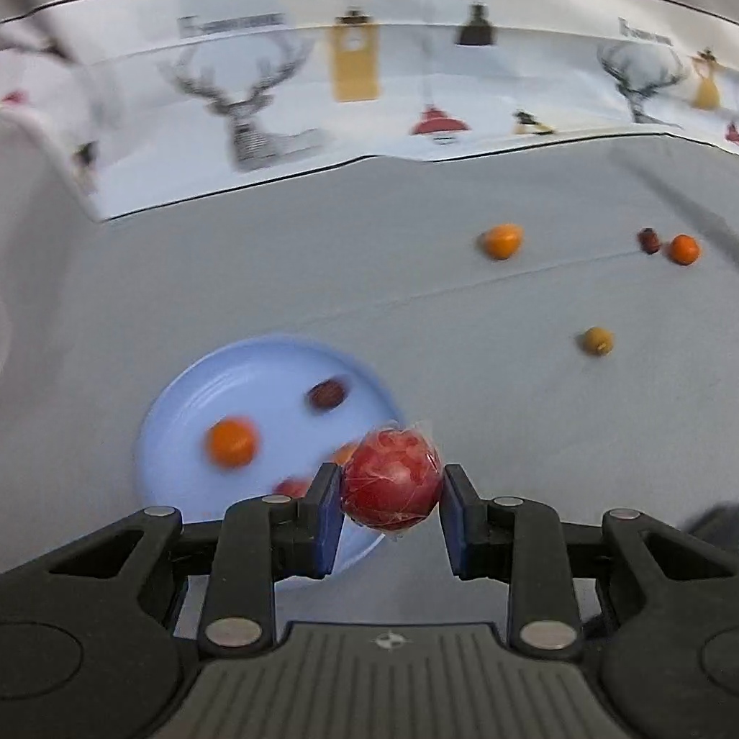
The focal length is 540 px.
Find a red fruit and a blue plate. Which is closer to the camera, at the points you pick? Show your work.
Red fruit: pixel (392, 482), depth ≈ 13.2 cm
Blue plate: pixel (260, 378), depth ≈ 42.0 cm
Compare the depths: 13.2 < 42.0
Closer to the camera: red fruit
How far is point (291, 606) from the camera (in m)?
0.325
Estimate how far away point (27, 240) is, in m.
0.374
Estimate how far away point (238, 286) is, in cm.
48.9
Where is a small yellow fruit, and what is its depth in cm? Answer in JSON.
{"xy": [596, 339], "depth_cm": 47.2}
